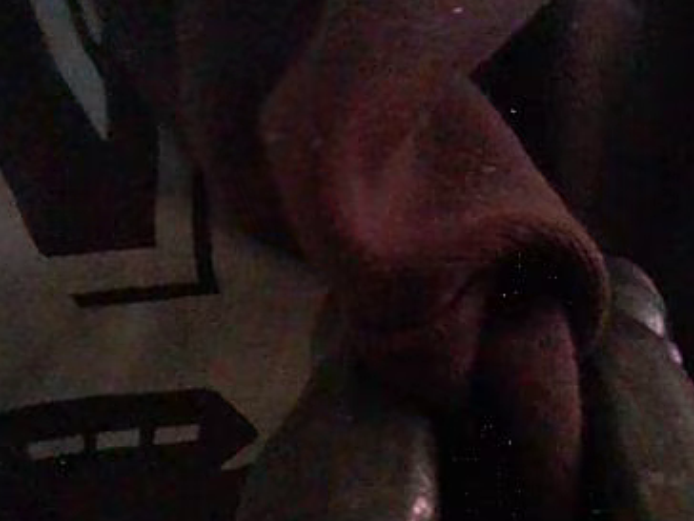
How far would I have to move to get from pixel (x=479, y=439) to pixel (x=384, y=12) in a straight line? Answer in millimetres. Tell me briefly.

The distance separating pixel (x=479, y=439) and pixel (x=384, y=12) is roughly 35 millimetres.

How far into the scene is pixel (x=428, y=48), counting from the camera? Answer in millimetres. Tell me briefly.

The picture puts pixel (x=428, y=48) at a depth of 62 millimetres.

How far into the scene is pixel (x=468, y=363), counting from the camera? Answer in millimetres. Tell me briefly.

The picture puts pixel (x=468, y=363) at a depth of 60 millimetres.

